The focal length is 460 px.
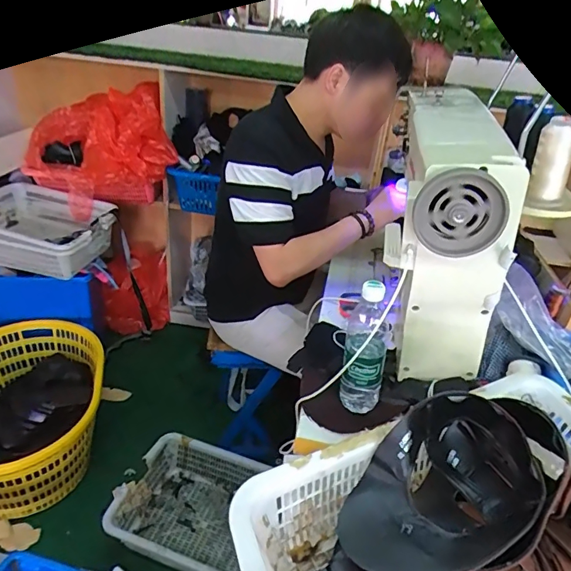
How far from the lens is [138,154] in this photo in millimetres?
1467

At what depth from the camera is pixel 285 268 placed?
39.34 inches

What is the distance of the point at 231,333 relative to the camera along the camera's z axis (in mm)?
1205

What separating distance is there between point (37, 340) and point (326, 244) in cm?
106.9

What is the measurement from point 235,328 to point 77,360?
0.69 metres

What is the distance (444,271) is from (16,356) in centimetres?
141.1

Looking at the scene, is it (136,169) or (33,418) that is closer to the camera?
(33,418)

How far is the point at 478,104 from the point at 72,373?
1.30 metres

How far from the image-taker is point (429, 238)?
24.58 inches

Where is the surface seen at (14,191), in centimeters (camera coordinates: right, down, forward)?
(-85.8, -29.6, 145.3)

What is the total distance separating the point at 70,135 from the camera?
1401 mm

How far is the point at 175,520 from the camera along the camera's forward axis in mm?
1309

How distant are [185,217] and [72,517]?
3.431 feet

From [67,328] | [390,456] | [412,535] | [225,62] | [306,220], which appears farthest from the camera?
[225,62]

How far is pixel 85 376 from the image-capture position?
1387mm

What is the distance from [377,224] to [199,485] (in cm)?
95.9

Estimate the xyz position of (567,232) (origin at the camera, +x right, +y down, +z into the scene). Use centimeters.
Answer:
(127.2, -24.0, 207.3)

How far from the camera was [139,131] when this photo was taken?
4.648 ft

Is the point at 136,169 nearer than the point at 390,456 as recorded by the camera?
No

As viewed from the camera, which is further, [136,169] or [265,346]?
[136,169]

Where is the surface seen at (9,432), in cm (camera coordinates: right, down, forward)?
(-73.0, 38.9, 121.2)

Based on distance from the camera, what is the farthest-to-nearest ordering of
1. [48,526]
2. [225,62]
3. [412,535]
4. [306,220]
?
[225,62] > [48,526] > [306,220] > [412,535]

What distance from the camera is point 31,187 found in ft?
4.82
